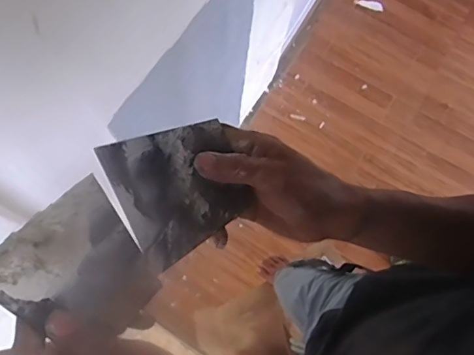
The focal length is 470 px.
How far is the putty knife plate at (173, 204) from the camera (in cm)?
35.8
